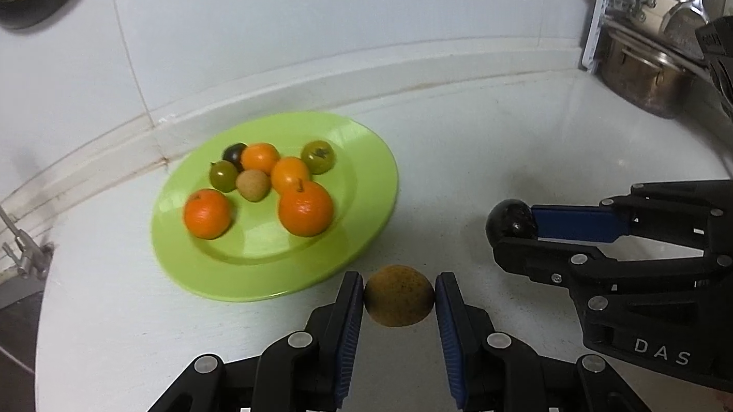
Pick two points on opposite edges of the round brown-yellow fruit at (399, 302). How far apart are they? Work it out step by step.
Actual size: about 2.3 cm
Opposite edges: (399, 264), (399, 327)
Size in the image = 327 - 264 = 63 px
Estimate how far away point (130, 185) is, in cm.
27.1
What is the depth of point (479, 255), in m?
0.219
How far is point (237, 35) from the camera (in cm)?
26.9
